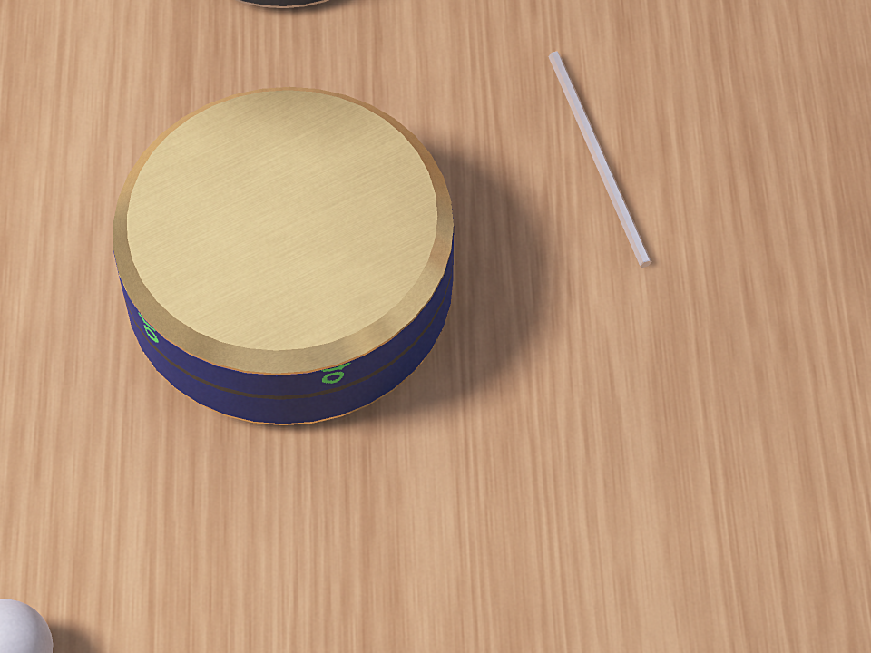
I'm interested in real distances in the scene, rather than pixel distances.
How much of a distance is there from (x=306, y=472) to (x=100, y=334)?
0.221 ft

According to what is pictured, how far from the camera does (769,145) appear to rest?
0.576 metres

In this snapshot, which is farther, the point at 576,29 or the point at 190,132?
the point at 576,29

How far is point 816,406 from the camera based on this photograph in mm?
535

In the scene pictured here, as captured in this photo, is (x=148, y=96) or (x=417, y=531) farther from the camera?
(x=148, y=96)

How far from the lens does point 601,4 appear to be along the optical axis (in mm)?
600

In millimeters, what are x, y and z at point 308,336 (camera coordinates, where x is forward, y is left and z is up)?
(505, 30, -2)

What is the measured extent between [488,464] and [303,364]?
56 mm

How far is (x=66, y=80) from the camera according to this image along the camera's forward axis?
587 millimetres

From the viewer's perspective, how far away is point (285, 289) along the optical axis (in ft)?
1.678

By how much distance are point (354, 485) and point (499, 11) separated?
0.506ft

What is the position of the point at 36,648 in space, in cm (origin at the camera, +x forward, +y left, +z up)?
(48.4, 9.1, -7.4)

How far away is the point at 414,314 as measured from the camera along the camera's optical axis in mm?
512

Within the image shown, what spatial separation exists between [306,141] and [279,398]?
0.220 ft

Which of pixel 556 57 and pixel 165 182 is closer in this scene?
pixel 165 182

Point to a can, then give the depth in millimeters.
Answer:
[286, 255], 517 millimeters

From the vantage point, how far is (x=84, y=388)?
53.8cm

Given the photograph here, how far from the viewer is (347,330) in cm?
50.6
